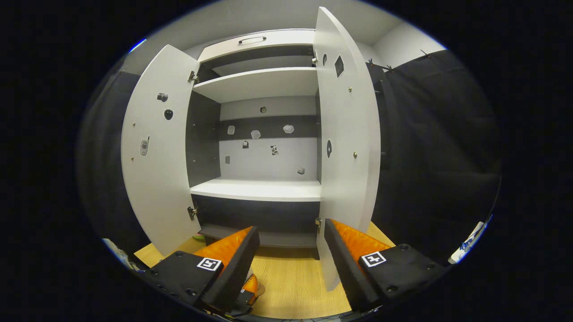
the depth at the spot at [314, 126]?

I'd say 74.9 cm.

what is distance of the spot at [274, 118] to the camera

Estimated at 76.3 cm.

Estimate the camera's range to the spot at [289, 255].

Close to 56.6 cm.

What's the depth to the spot at [209, 135]?

65.3 cm, roughly.

For the log: distance between the spot at [259, 125] and the spot at [274, 118]?

That's roughly 9.9 cm.

I'd like the distance from the camera to the spot at [402, 189].

83.7 cm, roughly.

Compute the norm of the vector from the spot at [209, 135] to the spot at [402, 189].

Estimated: 137.0 cm.

